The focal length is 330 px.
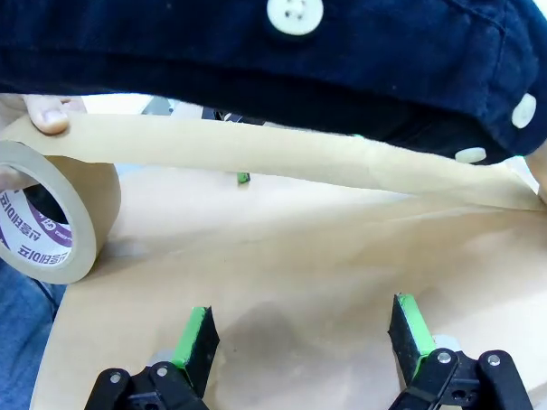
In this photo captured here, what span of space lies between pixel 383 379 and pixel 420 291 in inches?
3.47

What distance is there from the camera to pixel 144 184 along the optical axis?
18.48 inches

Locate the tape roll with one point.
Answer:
[51, 219]

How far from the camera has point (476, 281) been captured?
253 mm

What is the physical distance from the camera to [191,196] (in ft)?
1.387

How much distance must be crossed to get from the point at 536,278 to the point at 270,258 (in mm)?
268

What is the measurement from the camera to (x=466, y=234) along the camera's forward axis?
29.4cm

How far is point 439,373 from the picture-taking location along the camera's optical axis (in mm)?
93

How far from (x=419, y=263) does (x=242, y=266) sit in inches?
6.71

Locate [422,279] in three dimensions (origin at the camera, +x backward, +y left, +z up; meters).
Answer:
(-0.269, -0.134, -0.067)

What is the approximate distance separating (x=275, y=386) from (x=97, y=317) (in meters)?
0.203

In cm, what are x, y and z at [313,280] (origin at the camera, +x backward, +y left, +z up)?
(-29.3, -3.6, -6.9)

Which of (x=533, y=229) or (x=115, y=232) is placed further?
(x=115, y=232)

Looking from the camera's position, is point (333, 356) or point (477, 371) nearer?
point (477, 371)

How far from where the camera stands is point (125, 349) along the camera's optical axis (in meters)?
0.264

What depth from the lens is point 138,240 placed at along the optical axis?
0.378m

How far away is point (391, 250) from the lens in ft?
0.987
